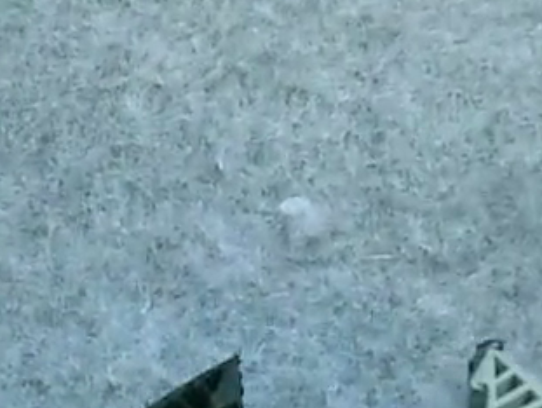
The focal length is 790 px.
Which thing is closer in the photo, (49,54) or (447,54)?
(447,54)

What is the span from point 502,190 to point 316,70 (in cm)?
4.5

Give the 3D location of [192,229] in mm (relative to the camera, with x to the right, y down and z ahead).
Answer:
(-16, 5, 160)

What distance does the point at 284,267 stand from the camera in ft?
0.50

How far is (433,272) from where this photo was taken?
0.15 metres

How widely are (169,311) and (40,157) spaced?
46 mm

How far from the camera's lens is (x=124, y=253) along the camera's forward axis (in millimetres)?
162

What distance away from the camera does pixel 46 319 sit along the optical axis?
163mm

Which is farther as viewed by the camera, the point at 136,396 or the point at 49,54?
the point at 49,54

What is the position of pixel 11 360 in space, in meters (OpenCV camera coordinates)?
(-0.054, 0.032, 0.163)

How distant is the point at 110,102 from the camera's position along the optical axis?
172 millimetres

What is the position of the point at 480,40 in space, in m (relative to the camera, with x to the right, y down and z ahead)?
(0.041, -0.032, 0.157)

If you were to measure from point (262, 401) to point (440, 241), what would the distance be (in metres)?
0.05

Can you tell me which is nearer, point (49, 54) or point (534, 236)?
point (534, 236)

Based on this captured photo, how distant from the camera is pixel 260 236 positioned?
0.16 meters

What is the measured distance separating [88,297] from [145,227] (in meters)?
0.02

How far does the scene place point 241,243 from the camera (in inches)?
6.15

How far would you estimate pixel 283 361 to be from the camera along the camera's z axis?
14.9 centimetres

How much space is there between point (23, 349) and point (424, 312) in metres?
0.08

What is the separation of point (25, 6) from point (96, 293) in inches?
2.74

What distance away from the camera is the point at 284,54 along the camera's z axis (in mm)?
165
